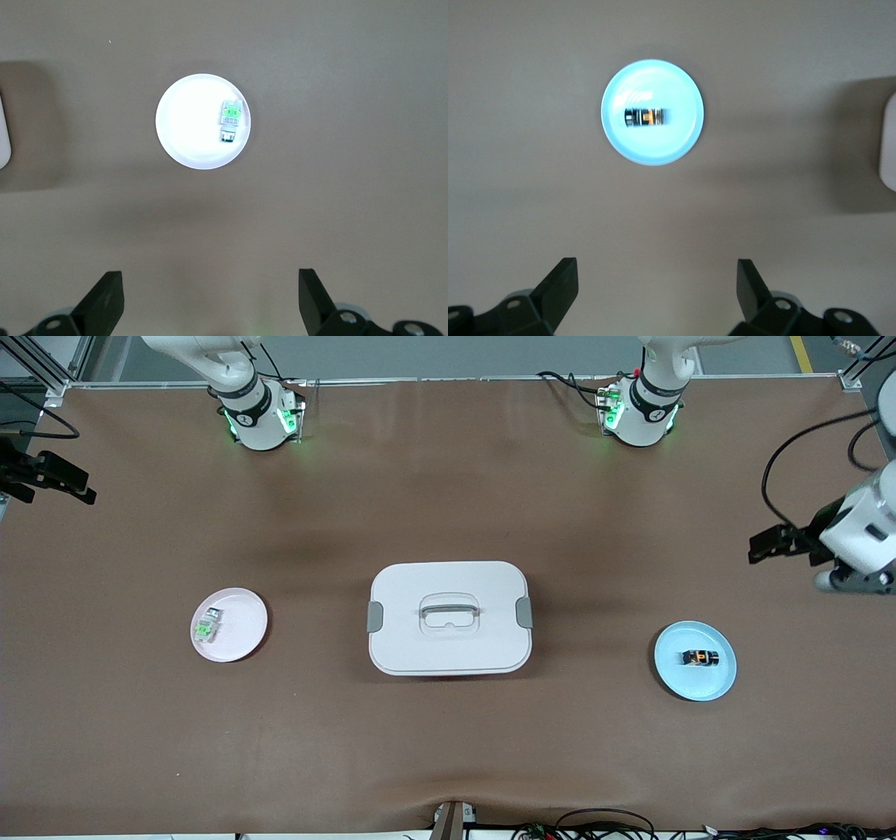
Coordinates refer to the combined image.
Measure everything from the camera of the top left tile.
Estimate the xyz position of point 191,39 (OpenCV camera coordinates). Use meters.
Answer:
(-0.062, -0.244, 0.567)

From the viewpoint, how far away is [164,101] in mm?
577

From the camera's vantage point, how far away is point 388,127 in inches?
23.16

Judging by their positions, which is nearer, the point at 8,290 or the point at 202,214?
the point at 202,214

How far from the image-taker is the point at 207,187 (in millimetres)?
620

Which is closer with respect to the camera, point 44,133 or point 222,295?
point 44,133

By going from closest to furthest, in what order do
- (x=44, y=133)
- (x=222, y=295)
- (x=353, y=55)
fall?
1. (x=353, y=55)
2. (x=44, y=133)
3. (x=222, y=295)

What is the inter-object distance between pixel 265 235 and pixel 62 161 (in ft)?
1.472

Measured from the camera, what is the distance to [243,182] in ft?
2.022

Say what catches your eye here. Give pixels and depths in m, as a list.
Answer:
- pink plate (183, 130): 0.596 m

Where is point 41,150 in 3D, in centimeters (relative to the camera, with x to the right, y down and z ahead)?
(-37.3, -3.6, 61.3)

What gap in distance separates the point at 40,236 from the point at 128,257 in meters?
0.196

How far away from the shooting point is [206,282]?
660 millimetres

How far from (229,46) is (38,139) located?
1.399 feet

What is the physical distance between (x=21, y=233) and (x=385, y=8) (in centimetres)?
86.7

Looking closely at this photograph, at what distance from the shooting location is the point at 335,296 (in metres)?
0.660

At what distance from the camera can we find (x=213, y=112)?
58.7 cm

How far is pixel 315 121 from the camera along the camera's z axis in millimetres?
590
